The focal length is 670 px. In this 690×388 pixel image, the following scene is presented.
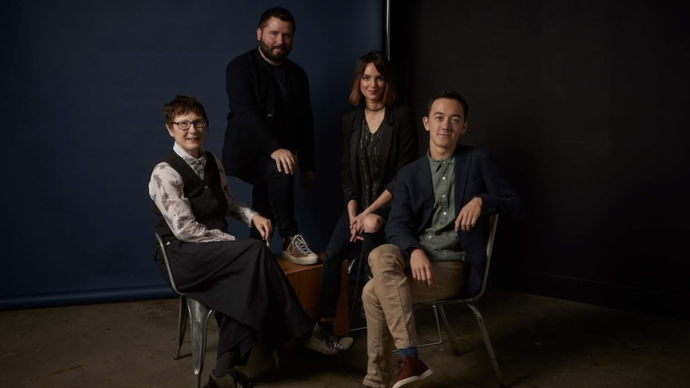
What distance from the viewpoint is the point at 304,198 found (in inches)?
190

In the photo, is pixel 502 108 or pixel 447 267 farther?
pixel 502 108

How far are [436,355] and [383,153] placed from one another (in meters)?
1.13

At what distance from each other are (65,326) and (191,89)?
1.71 meters

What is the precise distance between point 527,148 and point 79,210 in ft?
9.81

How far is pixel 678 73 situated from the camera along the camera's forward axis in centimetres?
387

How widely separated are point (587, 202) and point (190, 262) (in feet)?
8.39

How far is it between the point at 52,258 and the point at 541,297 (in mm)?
3273

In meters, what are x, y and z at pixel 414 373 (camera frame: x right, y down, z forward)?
(0.29, 0.76, 2.87)

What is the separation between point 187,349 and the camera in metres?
3.70

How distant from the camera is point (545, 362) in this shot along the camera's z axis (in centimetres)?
347

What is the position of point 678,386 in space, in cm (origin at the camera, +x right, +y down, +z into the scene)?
(156, 91, 317)

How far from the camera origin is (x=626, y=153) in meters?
4.10

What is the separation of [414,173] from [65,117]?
2.42 metres

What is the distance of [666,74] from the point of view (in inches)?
154

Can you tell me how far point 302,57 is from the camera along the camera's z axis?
4660mm

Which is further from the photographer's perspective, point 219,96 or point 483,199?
point 219,96

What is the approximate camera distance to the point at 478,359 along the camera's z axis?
3539 mm

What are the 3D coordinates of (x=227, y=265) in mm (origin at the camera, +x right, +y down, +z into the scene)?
(-537, 326, 3088)

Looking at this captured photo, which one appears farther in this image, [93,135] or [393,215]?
[93,135]

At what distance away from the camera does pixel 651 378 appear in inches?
129
